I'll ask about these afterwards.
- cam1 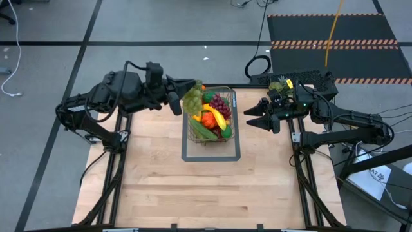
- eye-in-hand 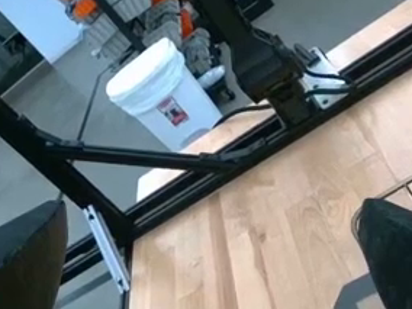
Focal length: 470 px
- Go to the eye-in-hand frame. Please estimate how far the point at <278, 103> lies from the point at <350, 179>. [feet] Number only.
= 0.6
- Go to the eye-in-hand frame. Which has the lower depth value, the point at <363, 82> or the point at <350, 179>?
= point at <350, 179>
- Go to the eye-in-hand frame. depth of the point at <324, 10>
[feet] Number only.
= 9.8
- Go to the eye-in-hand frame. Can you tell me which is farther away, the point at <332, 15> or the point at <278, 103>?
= point at <332, 15>
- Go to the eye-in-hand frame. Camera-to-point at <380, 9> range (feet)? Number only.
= 8.5
